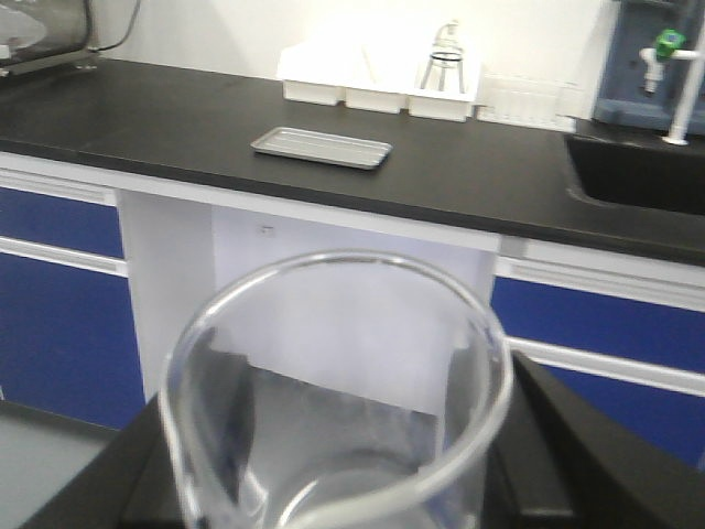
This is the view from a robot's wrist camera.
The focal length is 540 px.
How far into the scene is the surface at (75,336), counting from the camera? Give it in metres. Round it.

Depth: 1.14 m.

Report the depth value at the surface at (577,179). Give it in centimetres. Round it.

Somewhere near 98 cm.

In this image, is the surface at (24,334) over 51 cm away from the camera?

Yes

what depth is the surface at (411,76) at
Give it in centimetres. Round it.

I'd estimate 129 cm.

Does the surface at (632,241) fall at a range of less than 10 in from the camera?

No

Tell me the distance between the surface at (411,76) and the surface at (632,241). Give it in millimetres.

Roughly 700 mm.

